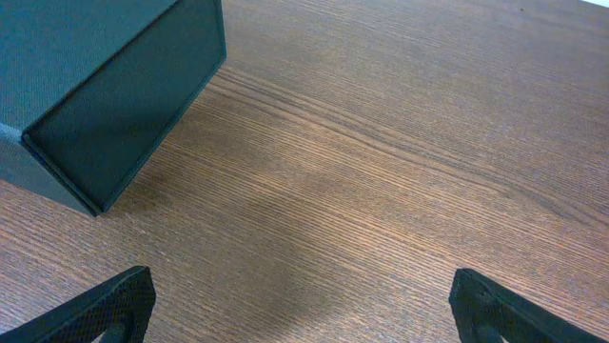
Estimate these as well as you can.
To line the gripper up with the box at pixel x=110, y=62, it should move 10.6 centimetres left and 5.5 centimetres up.
In this image, the depth of the box at pixel x=110, y=62 is roughly 17.0 centimetres.
